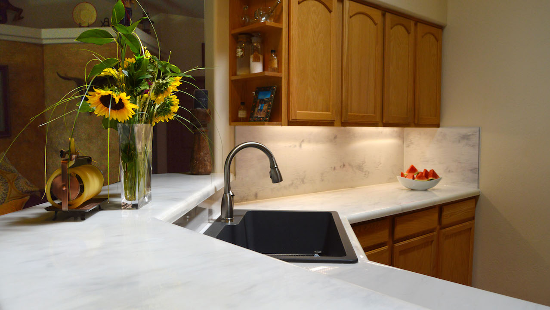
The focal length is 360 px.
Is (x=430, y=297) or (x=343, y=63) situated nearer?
(x=430, y=297)

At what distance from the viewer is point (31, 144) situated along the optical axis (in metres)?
0.98

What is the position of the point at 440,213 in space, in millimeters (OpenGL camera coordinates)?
(1150, -406, -2492)

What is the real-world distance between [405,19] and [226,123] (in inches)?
62.9

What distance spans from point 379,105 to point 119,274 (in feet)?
7.46

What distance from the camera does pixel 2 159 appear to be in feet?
2.96

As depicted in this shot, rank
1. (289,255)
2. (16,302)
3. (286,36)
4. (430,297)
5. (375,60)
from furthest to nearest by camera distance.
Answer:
(375,60)
(286,36)
(289,255)
(430,297)
(16,302)

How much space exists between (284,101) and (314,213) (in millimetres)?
640

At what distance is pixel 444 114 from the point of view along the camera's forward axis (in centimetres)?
305

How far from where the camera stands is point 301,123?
2.05m

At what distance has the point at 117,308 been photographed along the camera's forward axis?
413 mm

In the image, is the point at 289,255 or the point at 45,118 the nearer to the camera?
the point at 45,118

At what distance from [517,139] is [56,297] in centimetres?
301

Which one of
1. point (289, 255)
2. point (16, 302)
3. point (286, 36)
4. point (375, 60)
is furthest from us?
point (375, 60)

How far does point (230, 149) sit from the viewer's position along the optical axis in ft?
7.07

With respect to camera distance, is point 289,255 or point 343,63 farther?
point 343,63

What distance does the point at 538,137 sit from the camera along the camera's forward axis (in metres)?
2.54

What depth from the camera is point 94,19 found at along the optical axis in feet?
3.97

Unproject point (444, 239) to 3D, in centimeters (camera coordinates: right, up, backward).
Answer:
(121, -61, -257)

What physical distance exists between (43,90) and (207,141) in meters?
1.00

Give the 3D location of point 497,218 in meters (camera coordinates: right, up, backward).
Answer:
(1.70, -0.49, -2.74)

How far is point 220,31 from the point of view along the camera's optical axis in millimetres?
2018

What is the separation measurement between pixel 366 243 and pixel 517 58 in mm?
1843
